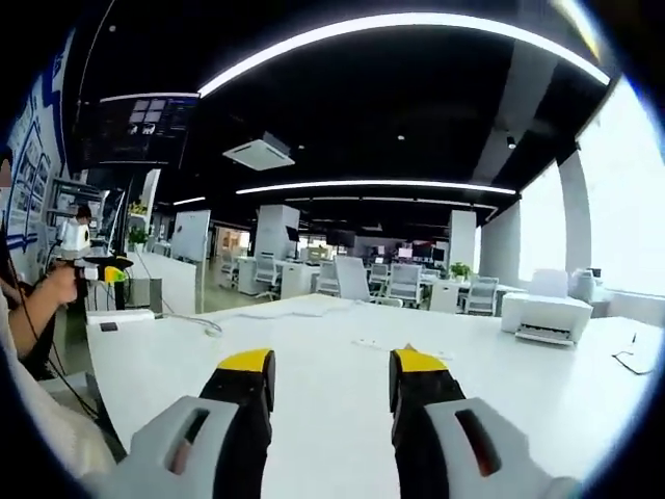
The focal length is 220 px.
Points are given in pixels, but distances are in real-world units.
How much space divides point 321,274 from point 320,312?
9.650 ft

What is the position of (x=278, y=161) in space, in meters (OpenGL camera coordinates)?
(-0.876, 1.510, -3.337)

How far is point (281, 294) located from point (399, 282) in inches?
86.46

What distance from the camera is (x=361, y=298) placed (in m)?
1.645

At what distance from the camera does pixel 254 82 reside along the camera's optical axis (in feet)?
5.957

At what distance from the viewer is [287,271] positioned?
3.789 meters

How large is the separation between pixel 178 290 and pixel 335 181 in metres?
3.540

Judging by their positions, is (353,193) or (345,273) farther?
(353,193)

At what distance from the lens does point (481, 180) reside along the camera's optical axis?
3.338 meters

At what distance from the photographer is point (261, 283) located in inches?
164.04

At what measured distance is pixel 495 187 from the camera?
3192 millimetres

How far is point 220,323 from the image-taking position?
55.6 centimetres

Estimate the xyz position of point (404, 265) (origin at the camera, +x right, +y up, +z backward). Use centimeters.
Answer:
(105.6, -18.6, -305.5)

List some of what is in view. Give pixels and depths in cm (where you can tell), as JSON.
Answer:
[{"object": "table", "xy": [333, 353], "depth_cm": 48.2}, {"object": "white printer", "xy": [544, 315]}]

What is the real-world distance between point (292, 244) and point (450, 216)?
3929mm

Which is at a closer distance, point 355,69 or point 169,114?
point 169,114

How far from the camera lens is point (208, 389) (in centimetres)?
6.3

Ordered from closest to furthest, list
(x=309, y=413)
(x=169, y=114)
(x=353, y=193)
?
(x=309, y=413), (x=169, y=114), (x=353, y=193)
